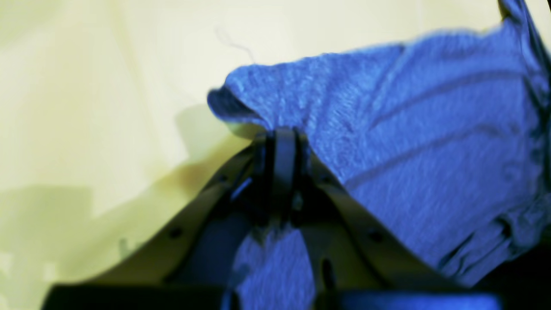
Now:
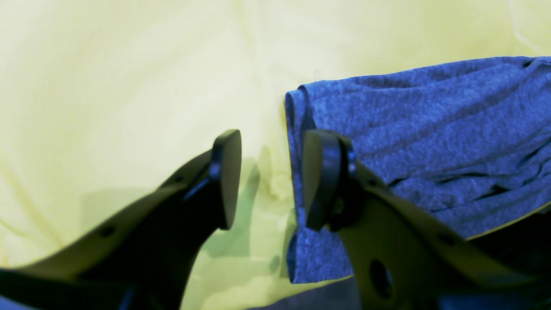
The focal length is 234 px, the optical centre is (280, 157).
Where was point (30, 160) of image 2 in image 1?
out of view
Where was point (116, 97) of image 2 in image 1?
out of view
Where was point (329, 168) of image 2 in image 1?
moved
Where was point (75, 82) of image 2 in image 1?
out of view
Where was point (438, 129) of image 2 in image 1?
hidden
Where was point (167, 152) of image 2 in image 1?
out of view
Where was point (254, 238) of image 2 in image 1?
out of view
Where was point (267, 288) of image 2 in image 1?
out of view
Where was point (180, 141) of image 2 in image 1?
out of view
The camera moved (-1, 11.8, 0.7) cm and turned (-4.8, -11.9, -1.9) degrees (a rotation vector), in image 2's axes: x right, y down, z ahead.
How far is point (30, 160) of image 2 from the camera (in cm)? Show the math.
In image 1: out of view, so can't triangulate
Depth: about 14.9 cm
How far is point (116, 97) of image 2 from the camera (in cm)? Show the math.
In image 1: out of view, so can't triangulate
Depth: about 15.4 cm
